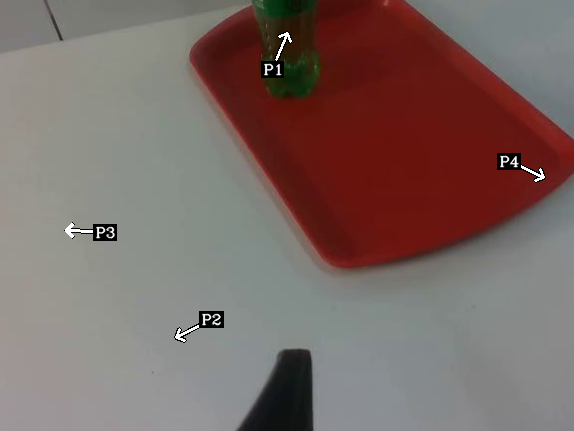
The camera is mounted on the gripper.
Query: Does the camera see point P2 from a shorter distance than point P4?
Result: yes
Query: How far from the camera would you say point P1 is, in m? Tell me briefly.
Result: 0.568 meters or so.
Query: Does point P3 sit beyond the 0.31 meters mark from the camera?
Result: yes
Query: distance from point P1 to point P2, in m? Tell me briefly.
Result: Just about 0.294 meters.
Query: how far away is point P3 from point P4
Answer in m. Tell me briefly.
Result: Close to 0.418 meters.
